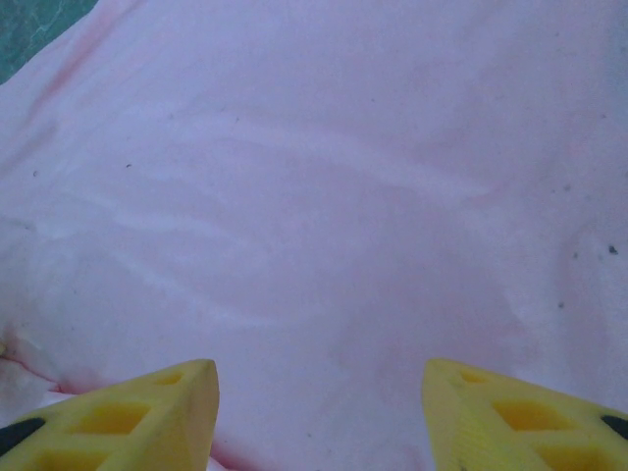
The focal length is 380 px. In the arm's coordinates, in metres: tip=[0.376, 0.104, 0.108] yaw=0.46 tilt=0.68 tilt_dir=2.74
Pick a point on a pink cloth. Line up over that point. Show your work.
Pink cloth: pixel (321, 196)
Where the gripper would land: (413, 317)
Gap right in the image ≈ -0.045 m
Gap up in the image ≈ 0.057 m
Image right, in the arm's axes = (cos(yaw), sin(yaw)) = (cos(0.46), sin(0.46)) = (0.896, 0.444)
Image up, in the arm's axes = (-sin(yaw), cos(yaw)) = (-0.444, 0.896)
Move = gap right × image right + gap up × image up = -0.045 × (0.896, 0.444) + 0.057 × (-0.444, 0.896) = (-0.066, 0.031) m
New position = tip + move = (0.376, 0.104) + (-0.066, 0.031) = (0.310, 0.135) m
Distance to move = √((-0.066)² + 0.031²) = 0.073 m
Already lined up (within 0.02 m)? 0.073 ≥ 0.02, so no
